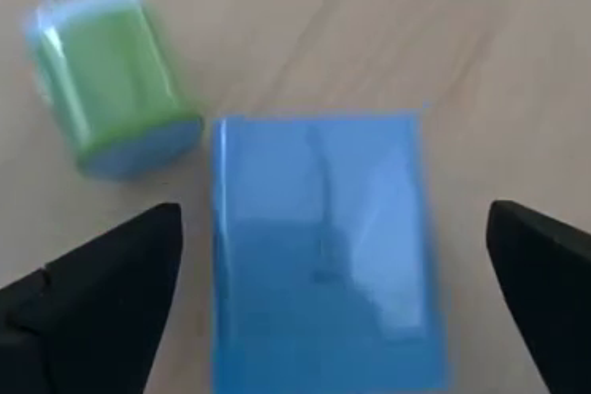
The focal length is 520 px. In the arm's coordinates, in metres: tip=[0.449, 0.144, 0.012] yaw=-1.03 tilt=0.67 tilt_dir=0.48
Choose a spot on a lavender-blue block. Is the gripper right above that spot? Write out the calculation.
Lavender-blue block: at (328, 250)
Where the gripper would land: (343, 224)
Gap right in the image: about -0.004 m
Gap up in the image: about -0.006 m
Image right, in the arm's axes = (cos(yaw), sin(yaw)) = (cos(-1.03), sin(-1.03)) = (0.515, -0.857)
Image up, in the arm's axes = (-sin(yaw), cos(yaw)) = (0.857, 0.515)
Move = gap right * image right + gap up * image up = -0.004 * (0.515, -0.857) + (-0.006) * (0.857, 0.515) = (-0.007, 0.000) m
Target = tip + move = (0.449, 0.144) + (-0.007, 0.000) = (0.442, 0.144) m
Length of the move = sqrt((-0.007)^2 + 0.000^2) = 0.007 m
Lined up (within 0.02 m)? 0.007 < 0.02, so yes
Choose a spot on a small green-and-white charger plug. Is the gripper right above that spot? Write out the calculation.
Small green-and-white charger plug: at (113, 77)
Where the gripper would land: (343, 224)
Gap right in the image: about -0.049 m
Gap up in the image: about 0.029 m
Image right, in the arm's axes = (cos(yaw), sin(yaw)) = (cos(-1.03), sin(-1.03)) = (0.515, -0.857)
Image up, in the arm's axes = (-sin(yaw), cos(yaw)) = (0.857, 0.515)
Move = gap right * image right + gap up * image up = -0.049 * (0.515, -0.857) + 0.029 * (0.857, 0.515) = (0.000, 0.057) m
Target = tip + move = (0.449, 0.144) + (0.000, 0.057) = (0.449, 0.201) m
Length of the move = sqrt(0.000^2 + 0.057^2) = 0.057 m
Lined up (within 0.02 m)? 0.057 >= 0.02, so no
